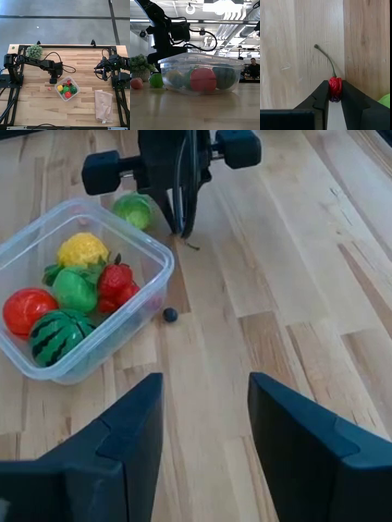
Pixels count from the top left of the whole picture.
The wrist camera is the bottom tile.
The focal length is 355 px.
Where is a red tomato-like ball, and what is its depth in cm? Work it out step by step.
Position in the image: (28, 308)
Endpoints: (7, 328), (45, 289)
Size in pixels = √((45 - 7)² + (328 - 289)²) = 54 px
Physical size ≈ 5.3 cm
Depth = focal length · physical size / size in pixels = 355 · 5.3 / 54 = 34.8 cm
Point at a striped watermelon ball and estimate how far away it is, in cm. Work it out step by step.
Position in the image: (62, 333)
Endpoints: (31, 354), (81, 312)
Size in pixels = √((81 - 31)² + (354 - 312)²) = 65 px
Physical size ≈ 6.0 cm
Depth = focal length · physical size / size in pixels = 355 · 6.0 / 65 = 32.8 cm
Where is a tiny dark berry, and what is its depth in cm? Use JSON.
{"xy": [170, 314], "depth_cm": 37.9}
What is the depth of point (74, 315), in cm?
33.8
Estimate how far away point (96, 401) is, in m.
0.342
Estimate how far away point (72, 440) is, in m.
0.066
